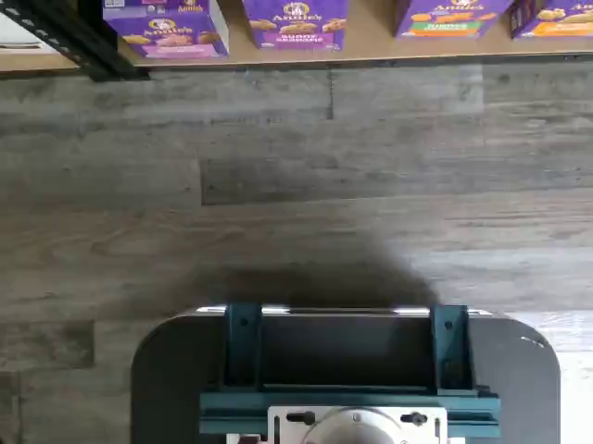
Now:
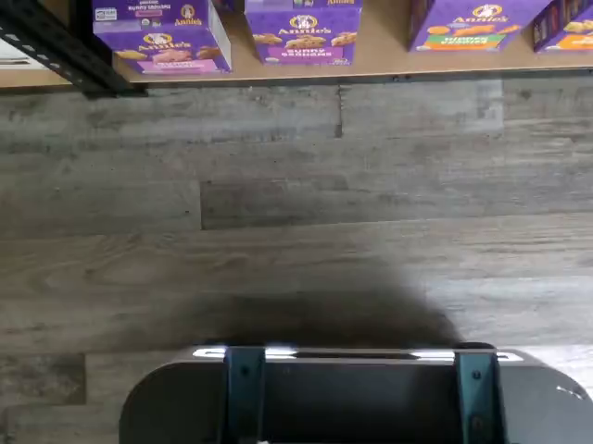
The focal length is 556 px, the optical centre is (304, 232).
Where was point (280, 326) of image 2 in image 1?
[275, 295]
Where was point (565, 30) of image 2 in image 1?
[538, 17]
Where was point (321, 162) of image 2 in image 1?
[313, 142]
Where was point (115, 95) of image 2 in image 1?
[120, 79]
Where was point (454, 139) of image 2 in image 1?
[437, 120]
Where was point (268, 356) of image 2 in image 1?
[264, 312]
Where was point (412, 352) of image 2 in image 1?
[393, 310]
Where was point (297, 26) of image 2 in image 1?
[291, 13]
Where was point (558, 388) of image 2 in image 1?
[522, 337]
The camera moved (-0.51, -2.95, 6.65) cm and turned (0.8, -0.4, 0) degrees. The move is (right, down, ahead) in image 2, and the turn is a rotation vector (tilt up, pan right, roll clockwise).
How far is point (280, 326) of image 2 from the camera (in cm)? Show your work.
Same point in image 1: (275, 295)
Lens distortion: small
With the camera's turn undone = (275, 295) rotated by (-0.8, 0.4, 0) degrees = (279, 303)
Parallax in y = 303 − 326 = -23 px
Pixels from centre = 303 − 232 = 71 px
Depth = (focal length × move down − pixels from centre × move ahead) ÷ parallax = (556 × (-2.95) − 71 × 6.65) ÷ (-23) = (-1640.2 − 472.15) ÷ (-23) = -2112.35 ÷ (-23) = 91.8 cm
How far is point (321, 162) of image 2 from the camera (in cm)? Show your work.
Same point in image 1: (313, 142)
Lens distortion: small
With the camera's turn undone = (313, 142) rotated by (-0.8, 0.4, 0) degrees = (317, 150)
Parallax in y = 150 − 162 = -12 px
Pixels from centre = 150 − 232 = -82 px
Depth = (focal length × move down − pixels from centre × move ahead) ÷ parallax = (556 × (-2.95) − (-82) × 6.65) ÷ (-12) = (-1640.2 − (-545.3)) ÷ (-12) = -1094.9 ÷ (-12) = 91.2 cm
